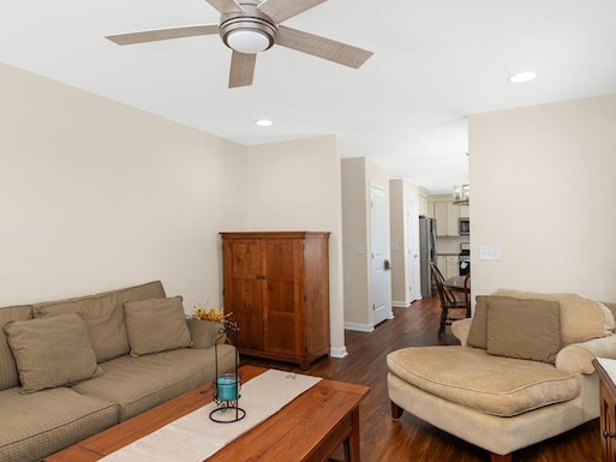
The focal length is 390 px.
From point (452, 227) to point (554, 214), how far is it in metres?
6.26

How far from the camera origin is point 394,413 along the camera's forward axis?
285 centimetres

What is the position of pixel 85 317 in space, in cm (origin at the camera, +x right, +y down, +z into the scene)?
(-155, 60, 265)

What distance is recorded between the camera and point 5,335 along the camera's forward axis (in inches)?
86.6

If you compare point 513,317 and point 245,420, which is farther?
point 513,317

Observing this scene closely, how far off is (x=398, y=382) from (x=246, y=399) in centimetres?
119

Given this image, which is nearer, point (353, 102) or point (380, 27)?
point (380, 27)

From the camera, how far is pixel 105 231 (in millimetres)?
3095

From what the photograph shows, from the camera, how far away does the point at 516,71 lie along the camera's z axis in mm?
2789

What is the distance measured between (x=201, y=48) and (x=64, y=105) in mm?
1259

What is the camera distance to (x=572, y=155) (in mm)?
3405

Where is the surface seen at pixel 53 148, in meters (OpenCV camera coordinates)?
(-1.83, -0.59, 2.75)

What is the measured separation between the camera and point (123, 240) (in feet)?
10.6

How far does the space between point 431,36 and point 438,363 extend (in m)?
1.99

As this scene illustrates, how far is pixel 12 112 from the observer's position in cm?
253

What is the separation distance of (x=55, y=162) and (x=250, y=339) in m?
2.45

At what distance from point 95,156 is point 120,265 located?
2.96 feet

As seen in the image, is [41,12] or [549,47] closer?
[41,12]

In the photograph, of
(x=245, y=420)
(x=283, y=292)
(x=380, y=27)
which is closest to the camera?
(x=245, y=420)

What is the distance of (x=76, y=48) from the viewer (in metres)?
2.33

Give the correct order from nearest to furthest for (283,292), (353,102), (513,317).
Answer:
(513,317) < (353,102) < (283,292)

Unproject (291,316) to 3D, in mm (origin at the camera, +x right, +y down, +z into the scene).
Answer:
(-175, 862, 3925)

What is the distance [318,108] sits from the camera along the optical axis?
11.4ft
